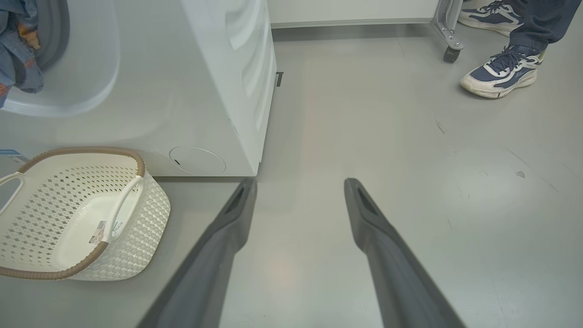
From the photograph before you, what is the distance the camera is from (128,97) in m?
0.32

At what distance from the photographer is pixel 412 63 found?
0.76 meters

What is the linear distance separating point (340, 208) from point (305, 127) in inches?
9.81

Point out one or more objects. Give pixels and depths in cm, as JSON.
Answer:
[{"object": "caster wheel", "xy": [451, 53], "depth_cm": 72.5}]

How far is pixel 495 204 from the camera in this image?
448 mm

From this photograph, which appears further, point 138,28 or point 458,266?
point 458,266

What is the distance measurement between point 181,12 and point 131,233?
0.34m

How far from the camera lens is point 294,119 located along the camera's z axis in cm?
63.5

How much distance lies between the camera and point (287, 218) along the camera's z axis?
46.4 cm

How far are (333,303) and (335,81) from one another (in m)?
0.62

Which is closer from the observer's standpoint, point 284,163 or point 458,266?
point 458,266

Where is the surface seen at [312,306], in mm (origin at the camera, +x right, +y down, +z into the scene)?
(36, 241, 368)

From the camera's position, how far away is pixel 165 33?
0.24 meters

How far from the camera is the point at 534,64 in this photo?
0.59 metres

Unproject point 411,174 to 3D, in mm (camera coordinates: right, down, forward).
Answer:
(273, 29, 505)

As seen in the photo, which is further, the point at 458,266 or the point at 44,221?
the point at 44,221

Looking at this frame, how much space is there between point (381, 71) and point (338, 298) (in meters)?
0.69

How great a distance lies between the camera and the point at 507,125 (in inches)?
22.50
